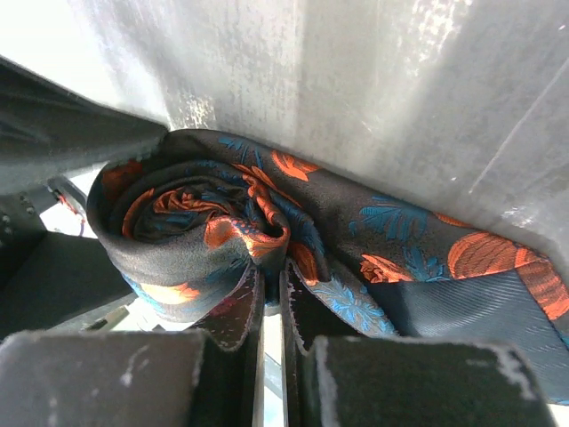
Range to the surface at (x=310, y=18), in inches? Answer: 3.3in
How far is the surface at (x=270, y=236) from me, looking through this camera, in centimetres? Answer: 12.2cm
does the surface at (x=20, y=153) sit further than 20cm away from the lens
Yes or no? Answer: no
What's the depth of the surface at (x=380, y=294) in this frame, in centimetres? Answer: 12.0cm
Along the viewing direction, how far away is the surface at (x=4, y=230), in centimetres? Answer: 16.3cm
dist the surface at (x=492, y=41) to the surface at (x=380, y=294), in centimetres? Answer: 8.2cm
